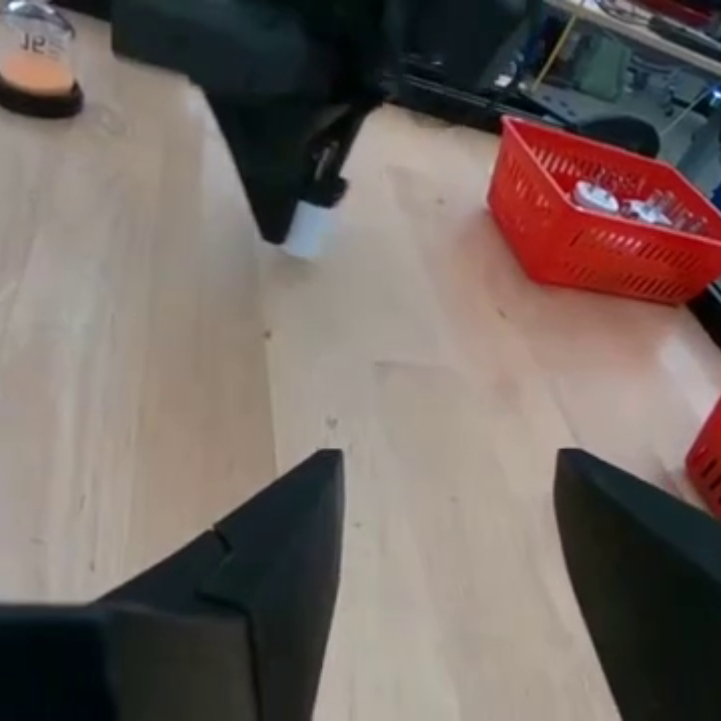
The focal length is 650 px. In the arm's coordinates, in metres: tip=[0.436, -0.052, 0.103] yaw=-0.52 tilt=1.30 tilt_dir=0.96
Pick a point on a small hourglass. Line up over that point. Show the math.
Small hourglass: pixel (33, 87)
Where the gripper would land: below the image
Error right in the image ≈ -0.181 m
Error up in the image ≈ 0.270 m
Image right, in the arm's axes = (cos(yaw), sin(yaw)) = (cos(-0.52), sin(-0.52)) = (0.868, -0.497)
Image up, in the arm's axes = (-sin(yaw), cos(yaw)) = (0.497, 0.868)
Move = error right × image right + error up × image up = -0.181 × (0.868, -0.497) + 0.270 × (0.497, 0.868) = (-0.023, 0.324) m
Target = tip + move = (0.436, -0.052) + (-0.023, 0.324) = (0.413, 0.272) m
Length of the move = √((-0.023)² + 0.324²) = 0.325 m
Lined up before the move (within 0.02 m)? 0.325 ≥ 0.02, so no
